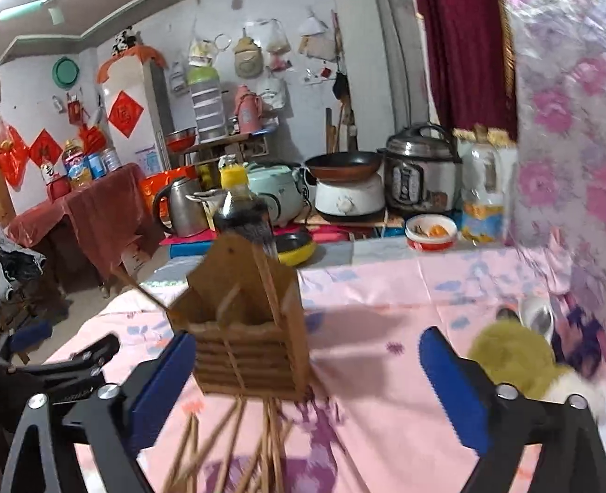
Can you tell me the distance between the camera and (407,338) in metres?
0.37

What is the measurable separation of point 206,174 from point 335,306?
6.518 feet

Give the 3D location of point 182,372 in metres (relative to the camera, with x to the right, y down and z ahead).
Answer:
(-0.048, 0.049, 0.098)

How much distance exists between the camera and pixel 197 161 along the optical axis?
2.10 m

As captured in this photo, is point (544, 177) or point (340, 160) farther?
point (340, 160)

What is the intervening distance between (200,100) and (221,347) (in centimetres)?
210.5

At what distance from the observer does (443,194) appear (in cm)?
79.5

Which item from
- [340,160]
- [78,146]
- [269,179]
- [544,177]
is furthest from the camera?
[78,146]

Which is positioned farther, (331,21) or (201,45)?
(201,45)

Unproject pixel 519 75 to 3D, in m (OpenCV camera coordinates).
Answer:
(0.430, -0.346, 0.372)

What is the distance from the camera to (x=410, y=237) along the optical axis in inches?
23.37

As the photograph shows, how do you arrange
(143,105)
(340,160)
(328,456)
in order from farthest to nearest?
(143,105) > (340,160) > (328,456)

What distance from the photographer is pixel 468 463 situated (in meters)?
0.18

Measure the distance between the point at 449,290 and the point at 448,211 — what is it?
17.79 inches

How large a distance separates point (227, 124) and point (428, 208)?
5.884 feet

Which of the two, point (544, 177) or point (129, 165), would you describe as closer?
point (544, 177)

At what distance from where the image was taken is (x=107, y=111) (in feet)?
6.36

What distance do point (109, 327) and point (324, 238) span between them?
639mm

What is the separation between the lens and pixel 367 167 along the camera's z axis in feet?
2.60

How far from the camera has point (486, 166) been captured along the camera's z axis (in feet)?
1.80

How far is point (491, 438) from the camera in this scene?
0.164ft

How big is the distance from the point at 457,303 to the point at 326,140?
212.4 centimetres

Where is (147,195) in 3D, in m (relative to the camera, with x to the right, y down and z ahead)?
(-1.176, -0.389, 1.917)
